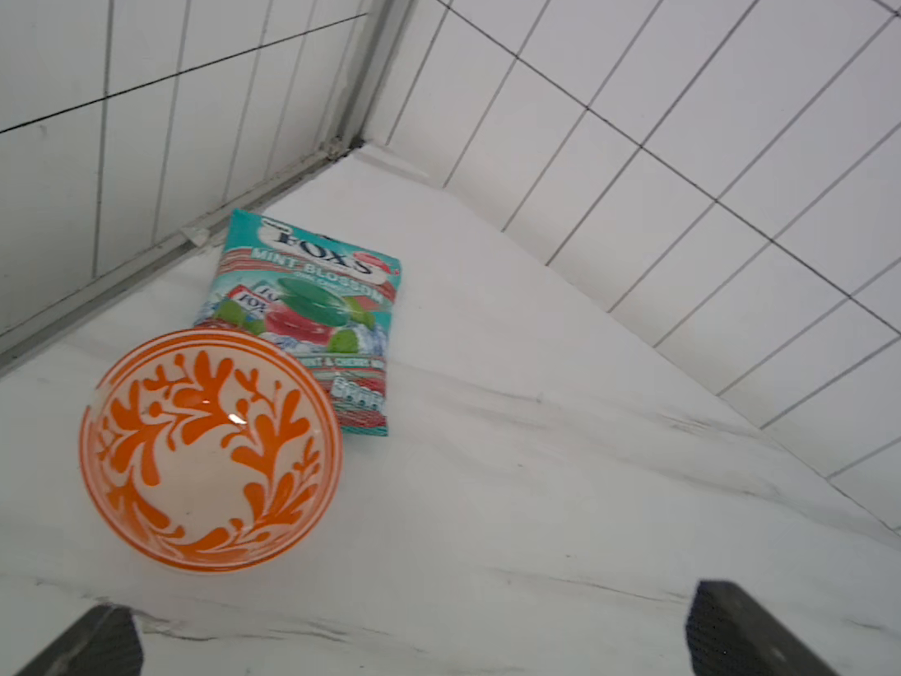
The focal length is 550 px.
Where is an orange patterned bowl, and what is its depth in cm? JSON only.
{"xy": [207, 434], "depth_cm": 28.2}
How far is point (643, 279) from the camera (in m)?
0.49
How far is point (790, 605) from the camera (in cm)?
40.8
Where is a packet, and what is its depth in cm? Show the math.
Pixel: (300, 290)
Endpoints: (210, 293), (386, 350)
Span in pixels = sqrt((386 - 210)^2 + (350 - 293)^2) = 185 px
Physical span: about 11.7 cm
Distance from the camera = focal length * physical span / span in pixels = 550 * 11.7 / 185 = 34.8 cm
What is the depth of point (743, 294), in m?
0.47
